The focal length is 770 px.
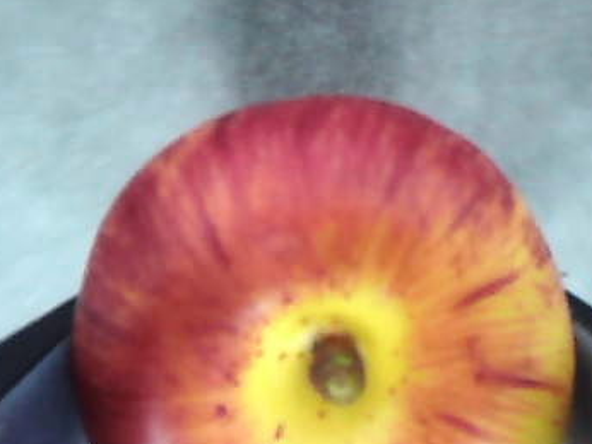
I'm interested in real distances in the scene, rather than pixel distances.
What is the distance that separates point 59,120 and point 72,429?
8.9 cm

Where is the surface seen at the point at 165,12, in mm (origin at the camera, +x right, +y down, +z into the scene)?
(-29, -47, 170)

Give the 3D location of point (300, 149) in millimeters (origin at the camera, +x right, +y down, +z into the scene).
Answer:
(1, -9, 95)

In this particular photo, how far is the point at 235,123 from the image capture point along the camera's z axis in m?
0.10

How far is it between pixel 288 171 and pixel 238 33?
0.278 ft

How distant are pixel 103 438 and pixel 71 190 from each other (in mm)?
95

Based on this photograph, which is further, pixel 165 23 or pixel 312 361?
pixel 165 23

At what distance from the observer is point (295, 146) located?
3.77 inches

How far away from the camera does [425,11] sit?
0.536 feet

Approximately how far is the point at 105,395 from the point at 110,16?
100mm

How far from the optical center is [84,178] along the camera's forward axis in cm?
18.4

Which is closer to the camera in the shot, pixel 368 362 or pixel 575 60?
pixel 368 362

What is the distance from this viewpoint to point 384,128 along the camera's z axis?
98 mm

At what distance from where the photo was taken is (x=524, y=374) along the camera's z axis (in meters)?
0.10

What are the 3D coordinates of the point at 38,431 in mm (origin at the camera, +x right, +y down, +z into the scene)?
(-33, 26, 103)

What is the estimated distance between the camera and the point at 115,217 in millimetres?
102

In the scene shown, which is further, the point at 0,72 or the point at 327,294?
the point at 0,72

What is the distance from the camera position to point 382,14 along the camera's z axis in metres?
0.17

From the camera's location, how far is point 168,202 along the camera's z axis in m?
0.10

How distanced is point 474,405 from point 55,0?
130 mm
